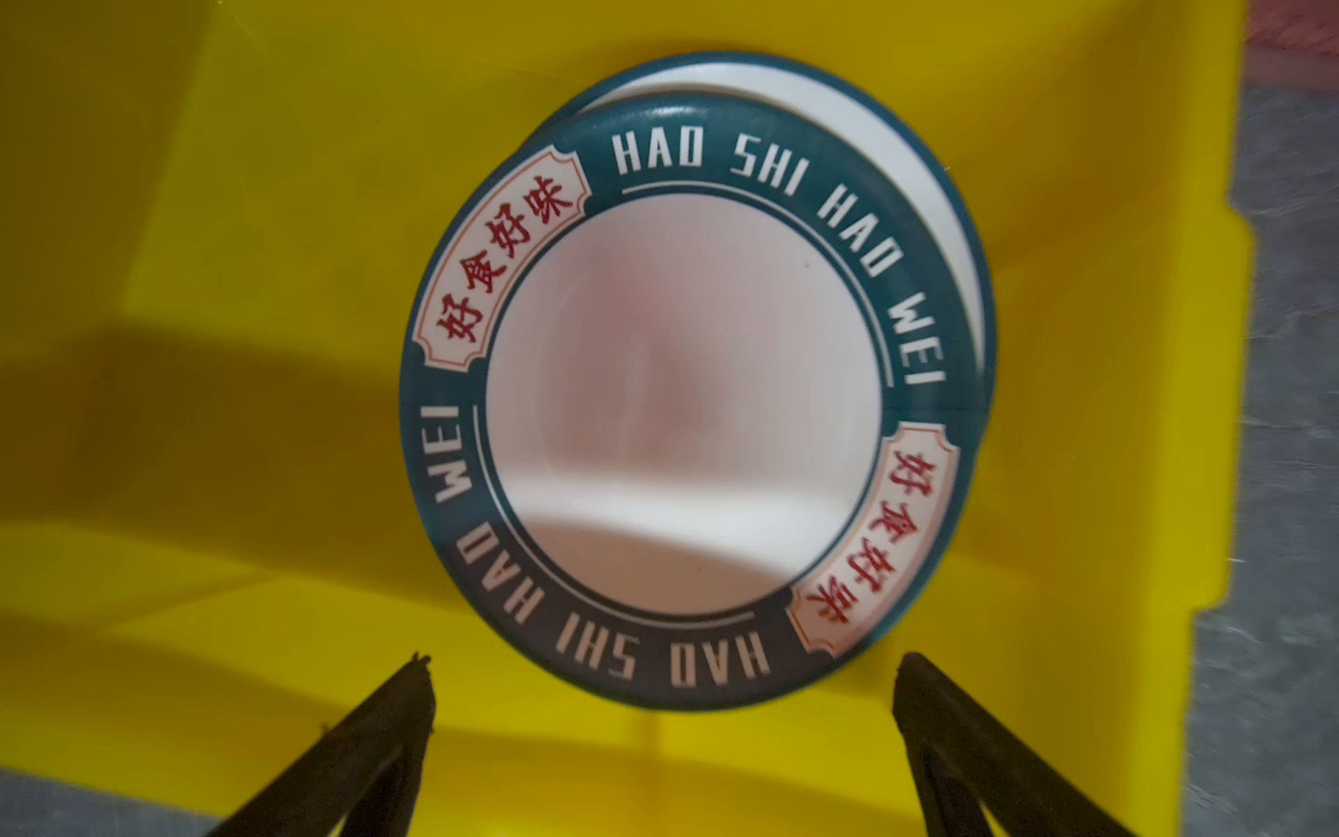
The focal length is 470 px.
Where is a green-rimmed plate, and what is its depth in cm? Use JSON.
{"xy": [684, 405], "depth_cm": 16.3}
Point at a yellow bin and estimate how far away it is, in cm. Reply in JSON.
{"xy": [217, 290], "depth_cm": 19.5}
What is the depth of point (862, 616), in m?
0.146
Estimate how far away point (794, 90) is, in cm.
15.2
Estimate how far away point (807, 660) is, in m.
0.144
